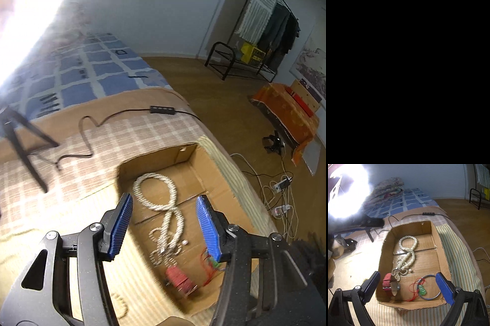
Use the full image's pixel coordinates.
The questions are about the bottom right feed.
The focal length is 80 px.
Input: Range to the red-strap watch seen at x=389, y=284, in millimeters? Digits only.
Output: 157
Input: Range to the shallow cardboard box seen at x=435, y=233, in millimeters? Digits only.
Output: 239
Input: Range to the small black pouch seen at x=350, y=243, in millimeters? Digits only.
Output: 375
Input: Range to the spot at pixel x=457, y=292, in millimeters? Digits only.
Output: 58
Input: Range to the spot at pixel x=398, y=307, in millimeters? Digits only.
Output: 116
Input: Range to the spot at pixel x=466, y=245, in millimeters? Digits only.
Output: 249
